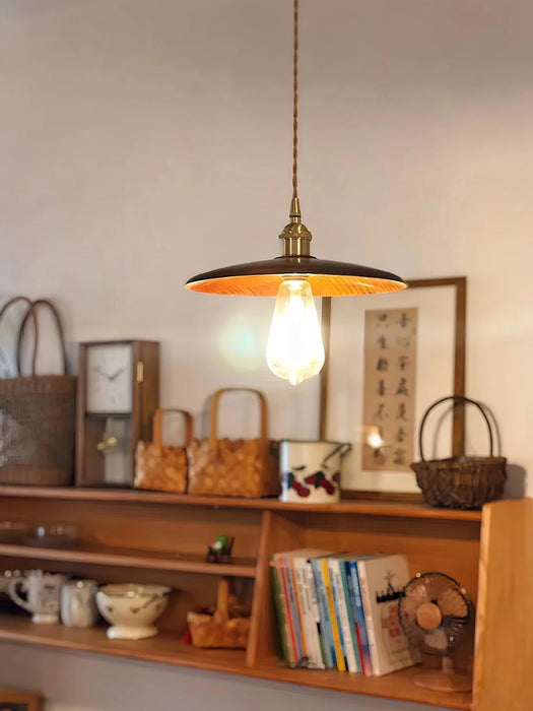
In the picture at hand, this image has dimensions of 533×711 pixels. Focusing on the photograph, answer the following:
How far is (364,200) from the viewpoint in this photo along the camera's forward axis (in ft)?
8.43

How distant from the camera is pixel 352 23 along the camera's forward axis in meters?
2.62

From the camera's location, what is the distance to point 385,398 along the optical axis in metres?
2.47

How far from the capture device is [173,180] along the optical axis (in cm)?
286

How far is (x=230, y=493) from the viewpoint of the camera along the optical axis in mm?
2496

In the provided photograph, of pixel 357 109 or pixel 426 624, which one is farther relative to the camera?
pixel 357 109

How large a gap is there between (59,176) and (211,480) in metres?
1.10

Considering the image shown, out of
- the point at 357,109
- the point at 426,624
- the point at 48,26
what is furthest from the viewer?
the point at 48,26

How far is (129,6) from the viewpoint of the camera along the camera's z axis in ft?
9.78

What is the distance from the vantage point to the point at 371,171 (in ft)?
8.43

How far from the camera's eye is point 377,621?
2254mm

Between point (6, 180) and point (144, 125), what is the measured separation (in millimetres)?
518

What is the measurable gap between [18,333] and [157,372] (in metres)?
0.51

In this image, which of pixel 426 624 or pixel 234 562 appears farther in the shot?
pixel 234 562

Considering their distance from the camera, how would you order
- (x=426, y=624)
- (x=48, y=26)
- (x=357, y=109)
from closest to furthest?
(x=426, y=624)
(x=357, y=109)
(x=48, y=26)

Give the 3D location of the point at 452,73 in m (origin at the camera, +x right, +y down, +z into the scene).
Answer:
(0.45, -0.69, 2.48)

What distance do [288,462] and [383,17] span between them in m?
1.15

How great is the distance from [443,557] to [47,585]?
1.08 metres

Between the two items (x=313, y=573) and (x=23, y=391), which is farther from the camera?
(x=23, y=391)

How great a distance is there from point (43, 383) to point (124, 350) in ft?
0.82

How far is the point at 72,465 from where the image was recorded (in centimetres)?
284

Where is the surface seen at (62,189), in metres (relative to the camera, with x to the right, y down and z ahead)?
(-0.61, -0.49, 3.04)

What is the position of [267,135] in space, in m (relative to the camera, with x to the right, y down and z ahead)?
(0.00, -0.59, 2.73)
